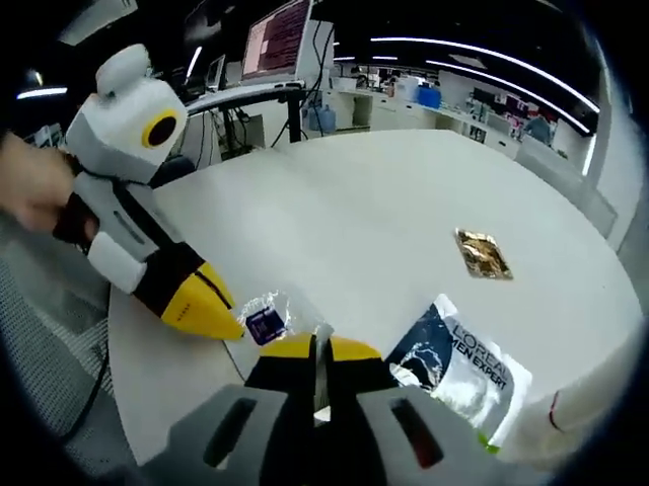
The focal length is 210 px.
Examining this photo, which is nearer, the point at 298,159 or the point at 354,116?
the point at 298,159

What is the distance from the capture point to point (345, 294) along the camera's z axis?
0.485 ft

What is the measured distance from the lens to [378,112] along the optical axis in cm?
235.0

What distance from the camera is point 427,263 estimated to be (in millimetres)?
169

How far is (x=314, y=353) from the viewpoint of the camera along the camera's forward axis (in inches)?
3.44

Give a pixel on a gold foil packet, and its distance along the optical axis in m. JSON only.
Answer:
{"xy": [482, 252], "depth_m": 0.178}

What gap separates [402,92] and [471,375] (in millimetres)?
2963

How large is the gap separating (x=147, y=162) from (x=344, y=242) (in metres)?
0.171

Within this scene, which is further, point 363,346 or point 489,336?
point 489,336

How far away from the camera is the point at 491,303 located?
133mm

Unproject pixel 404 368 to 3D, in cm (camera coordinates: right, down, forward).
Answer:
(4.8, 7.4, 10.3)

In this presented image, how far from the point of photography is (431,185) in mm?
282

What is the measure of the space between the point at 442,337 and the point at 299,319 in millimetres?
97

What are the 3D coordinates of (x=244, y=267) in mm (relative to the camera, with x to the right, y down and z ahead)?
(-63, 21, 165)

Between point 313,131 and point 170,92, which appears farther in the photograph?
point 313,131

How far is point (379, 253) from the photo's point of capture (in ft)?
0.584

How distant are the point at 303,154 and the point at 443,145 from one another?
42.0cm

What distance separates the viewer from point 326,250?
18.1 cm
